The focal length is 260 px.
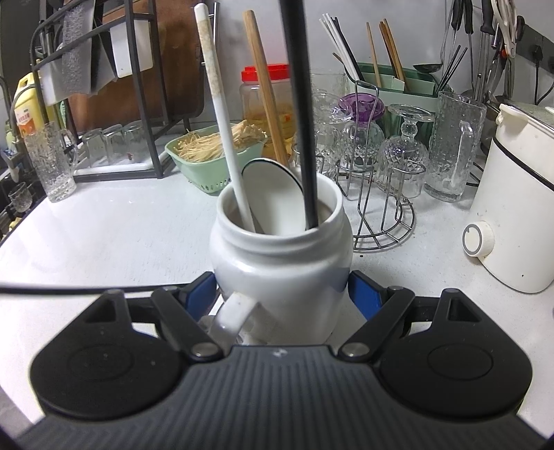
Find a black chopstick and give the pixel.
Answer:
(303, 104)

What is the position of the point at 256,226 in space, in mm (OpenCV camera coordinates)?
(-13, 5, 131)

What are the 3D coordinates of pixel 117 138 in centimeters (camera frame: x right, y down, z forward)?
(-32.7, -15.4, 42.1)

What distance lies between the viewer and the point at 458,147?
0.890 ft

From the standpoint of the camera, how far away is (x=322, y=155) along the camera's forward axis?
307 mm

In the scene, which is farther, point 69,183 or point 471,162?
point 69,183

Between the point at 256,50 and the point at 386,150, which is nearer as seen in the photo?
the point at 256,50

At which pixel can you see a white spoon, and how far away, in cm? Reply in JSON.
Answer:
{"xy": [270, 194], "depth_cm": 12.8}

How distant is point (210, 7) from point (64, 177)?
438mm

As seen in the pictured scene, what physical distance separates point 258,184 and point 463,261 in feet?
0.850

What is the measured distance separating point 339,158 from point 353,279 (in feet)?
0.708

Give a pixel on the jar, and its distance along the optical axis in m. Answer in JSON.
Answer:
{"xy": [280, 256], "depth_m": 0.103}

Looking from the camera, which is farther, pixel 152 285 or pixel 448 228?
pixel 448 228

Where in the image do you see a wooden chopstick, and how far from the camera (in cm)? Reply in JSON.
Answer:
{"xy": [265, 86], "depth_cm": 12.9}

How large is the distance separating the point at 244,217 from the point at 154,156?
13.38 inches

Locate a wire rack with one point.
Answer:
(384, 214)

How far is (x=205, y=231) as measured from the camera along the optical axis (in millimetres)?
300

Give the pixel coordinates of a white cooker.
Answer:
[512, 207]

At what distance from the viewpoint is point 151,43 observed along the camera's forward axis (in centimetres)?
32.2

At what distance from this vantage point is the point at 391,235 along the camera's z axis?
0.902ft

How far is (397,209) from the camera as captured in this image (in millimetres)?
305

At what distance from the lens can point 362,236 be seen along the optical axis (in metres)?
0.268

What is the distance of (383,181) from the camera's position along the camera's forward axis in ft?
1.046
